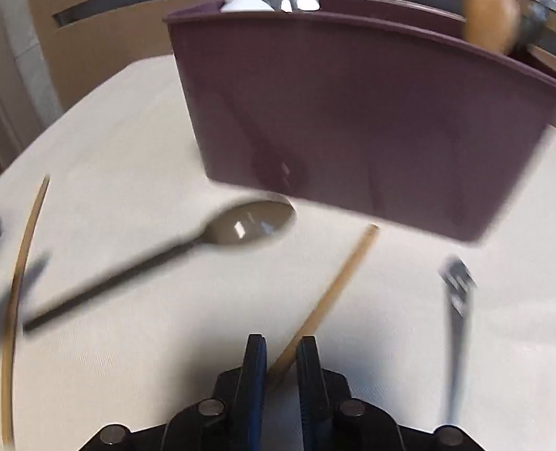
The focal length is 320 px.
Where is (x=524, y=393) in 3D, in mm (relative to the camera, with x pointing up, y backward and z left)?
(-73, -100, -115)

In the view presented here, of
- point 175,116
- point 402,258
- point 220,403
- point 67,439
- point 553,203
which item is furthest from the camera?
point 175,116

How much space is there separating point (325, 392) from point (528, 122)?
129mm

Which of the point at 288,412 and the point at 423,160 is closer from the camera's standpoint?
the point at 288,412

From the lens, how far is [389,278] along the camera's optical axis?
0.146 m

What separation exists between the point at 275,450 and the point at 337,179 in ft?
0.417

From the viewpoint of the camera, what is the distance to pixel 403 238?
162mm

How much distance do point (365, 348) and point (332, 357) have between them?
0.015 meters

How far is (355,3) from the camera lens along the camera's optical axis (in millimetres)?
151

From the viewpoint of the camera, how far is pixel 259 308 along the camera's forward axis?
0.138 metres

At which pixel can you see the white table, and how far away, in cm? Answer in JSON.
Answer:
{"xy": [545, 327], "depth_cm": 12.0}

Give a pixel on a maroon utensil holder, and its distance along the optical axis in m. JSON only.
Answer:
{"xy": [363, 117], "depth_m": 0.130}

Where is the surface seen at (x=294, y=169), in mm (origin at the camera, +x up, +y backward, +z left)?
(29, -166, -9)

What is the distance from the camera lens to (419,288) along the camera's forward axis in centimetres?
14.2

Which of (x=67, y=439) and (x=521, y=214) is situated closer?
(x=67, y=439)

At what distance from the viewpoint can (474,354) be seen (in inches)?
4.60

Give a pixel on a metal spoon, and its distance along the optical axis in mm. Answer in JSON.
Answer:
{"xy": [182, 248], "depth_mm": 162}

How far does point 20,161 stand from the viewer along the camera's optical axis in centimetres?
25.0

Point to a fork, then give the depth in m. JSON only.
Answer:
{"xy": [456, 311], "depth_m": 0.132}

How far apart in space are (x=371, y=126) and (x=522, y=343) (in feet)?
0.421

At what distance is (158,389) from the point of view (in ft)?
0.372
